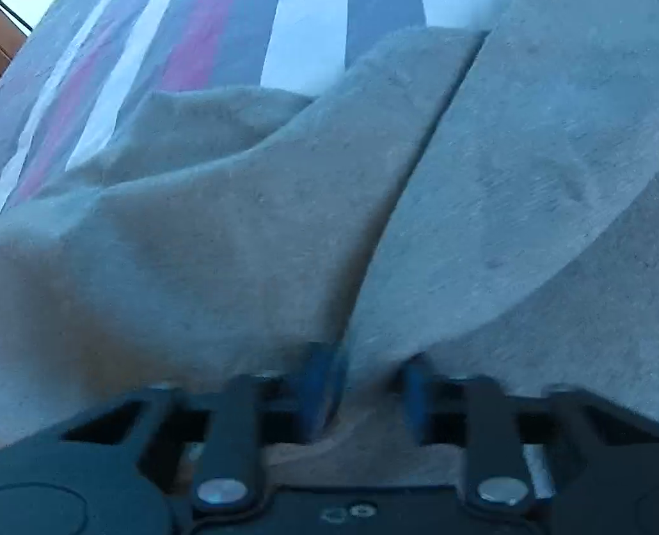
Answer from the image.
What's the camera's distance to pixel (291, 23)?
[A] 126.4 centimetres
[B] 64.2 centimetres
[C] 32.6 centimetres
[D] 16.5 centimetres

C

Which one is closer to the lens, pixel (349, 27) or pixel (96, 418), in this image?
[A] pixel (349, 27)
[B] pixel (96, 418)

B

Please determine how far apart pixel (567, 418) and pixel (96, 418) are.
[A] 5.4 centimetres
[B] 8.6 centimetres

B

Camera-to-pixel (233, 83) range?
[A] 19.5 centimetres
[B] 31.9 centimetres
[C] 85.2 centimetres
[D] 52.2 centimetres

B

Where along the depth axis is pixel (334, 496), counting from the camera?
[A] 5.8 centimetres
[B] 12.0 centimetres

A

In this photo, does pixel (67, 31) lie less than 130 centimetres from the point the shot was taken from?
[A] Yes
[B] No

A

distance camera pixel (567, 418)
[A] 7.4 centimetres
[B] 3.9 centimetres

A

